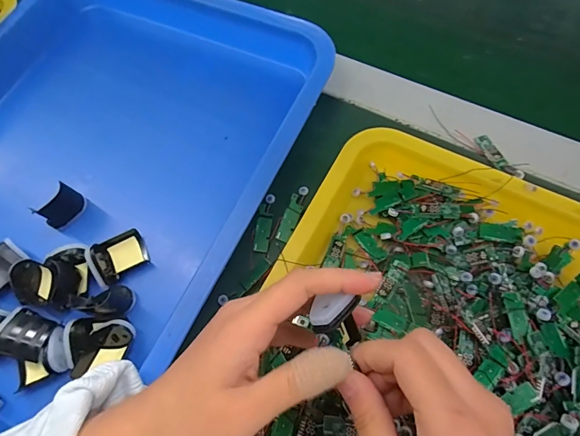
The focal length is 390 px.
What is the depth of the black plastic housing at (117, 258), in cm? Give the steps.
Edge pixels: (90, 270), (146, 245)
Real size ≈ 5.1 cm
Apparent size = √((146 − 90)² + (270 − 245)²) = 61 px
Depth = focal length × real size ÷ apparent size = 390 × 5.1 ÷ 61 = 32.6 cm
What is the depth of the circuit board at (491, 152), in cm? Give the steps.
Edge pixels: (477, 136), (503, 169)
Real size ≈ 3.7 cm
Apparent size = √((503 − 477)² + (169 − 136)²) = 42 px
Depth = focal length × real size ÷ apparent size = 390 × 3.7 ÷ 42 = 34.4 cm
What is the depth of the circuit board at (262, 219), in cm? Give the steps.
Edge pixels: (270, 193), (259, 253)
Real size ≈ 5.2 cm
Apparent size = √((270 − 259)² + (253 − 193)²) = 61 px
Depth = focal length × real size ÷ apparent size = 390 × 5.2 ÷ 61 = 33.2 cm
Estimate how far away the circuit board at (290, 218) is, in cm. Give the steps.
Edge pixels: (300, 195), (279, 241)
Real size ≈ 4.4 cm
Apparent size = √((300 − 279)² + (241 − 195)²) = 51 px
Depth = focal length × real size ÷ apparent size = 390 × 4.4 ÷ 51 = 33.6 cm
